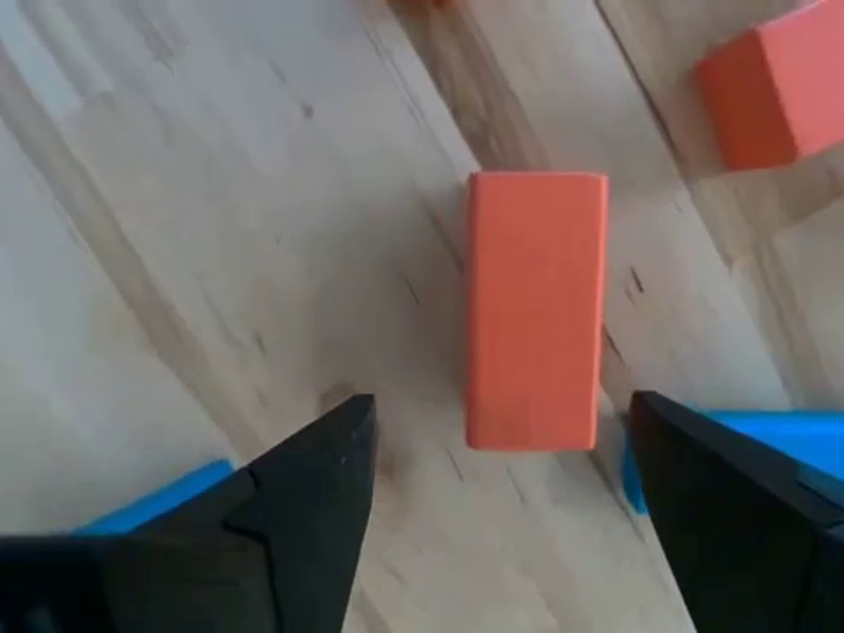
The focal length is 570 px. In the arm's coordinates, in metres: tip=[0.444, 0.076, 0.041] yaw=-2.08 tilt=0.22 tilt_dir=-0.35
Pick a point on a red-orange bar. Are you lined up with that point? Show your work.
Red-orange bar: pixel (535, 308)
Spot straight below the gripper: (506, 391)
Error right in the image ≈ 0.006 m
Error up in the image ≈ 0.018 m
Image right, in the arm's axes = (cos(yaw), sin(yaw)) = (cos(-2.08), sin(-2.08)) = (-0.487, -0.873)
Image up, in the arm's axes = (-sin(yaw), cos(yaw)) = (0.873, -0.487)
Move = error right × image right + error up × image up = 0.006 × (-0.487, -0.873) + 0.018 × (0.873, -0.487) = (0.013, -0.014) m
Goal = tip + move = (0.444, 0.076) + (0.013, -0.014) = (0.457, 0.062) m
Distance to move = √(0.013² + (-0.014)²) = 0.019 m
Lined up (within 0.02 m)? 0.019 < 0.02, so yes
